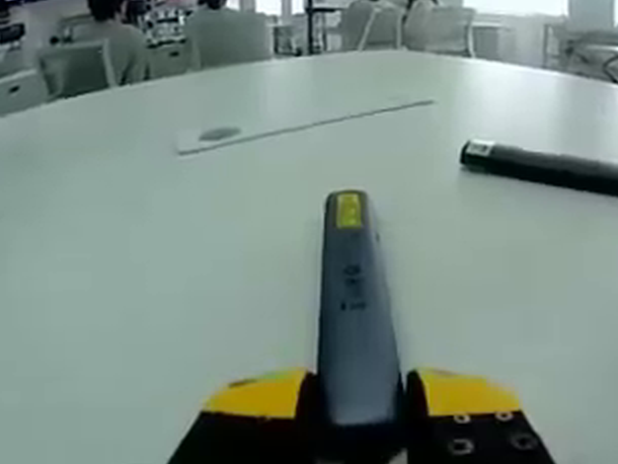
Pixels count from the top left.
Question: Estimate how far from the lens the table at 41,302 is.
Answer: approximately 6.9 inches

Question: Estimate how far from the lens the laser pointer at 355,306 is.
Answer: approximately 5.6 inches

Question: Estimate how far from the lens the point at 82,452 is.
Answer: approximately 4.2 inches

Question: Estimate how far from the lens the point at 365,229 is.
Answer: approximately 7.1 inches

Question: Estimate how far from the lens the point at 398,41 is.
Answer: approximately 113.6 inches

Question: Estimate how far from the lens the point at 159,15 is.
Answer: approximately 197.0 inches

